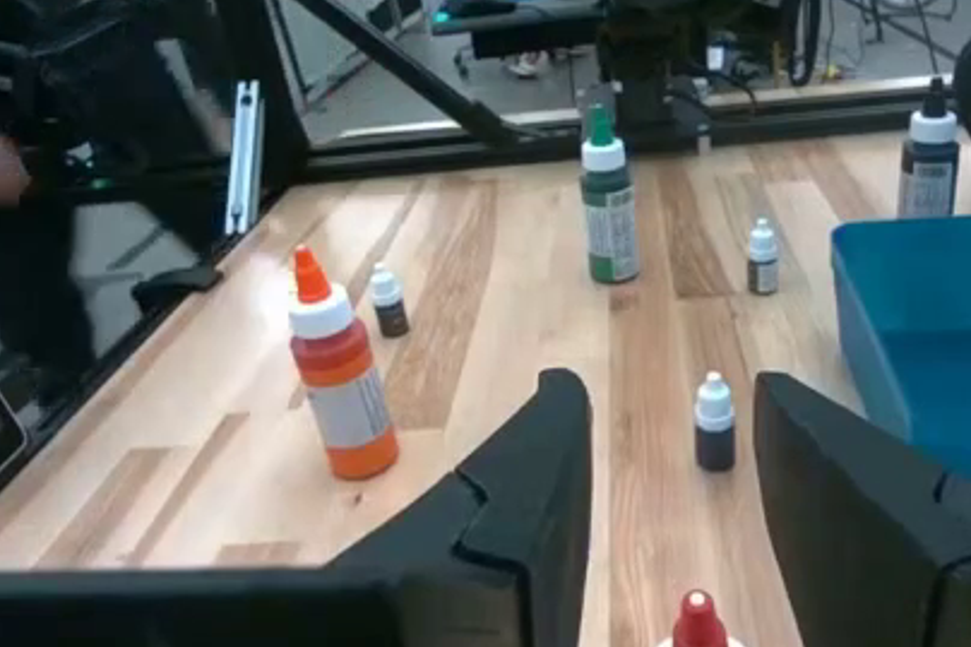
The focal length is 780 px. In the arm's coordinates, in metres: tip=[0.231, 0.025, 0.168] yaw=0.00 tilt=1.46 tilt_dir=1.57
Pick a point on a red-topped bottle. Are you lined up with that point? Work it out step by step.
Red-topped bottle: pixel (698, 645)
Going straight down, the gripper lands: below the picture
Error right in the picture ≈ 0.006 m
Error up in the picture ≈ 0.018 m
Picture right, in the arm's axes = (cos(yaw), sin(yaw)) = (cos(0.00), sin(0.00)) = (1.000, 0.000)
Picture up, in the arm's axes = (-sin(yaw), cos(yaw)) = (0.000, 1.000)
Move = error right × picture right + error up × picture up = 0.006 × (1.000, 0.000) + 0.018 × (0.000, 1.000) = (0.006, 0.018) m
Goal = tip + move = (0.231, 0.025) + (0.006, 0.018) = (0.237, 0.043) m
Distance to move = √(0.006² + 0.018²) = 0.019 m
Lined up (within 0.02 m)? 0.019 < 0.02, so yes
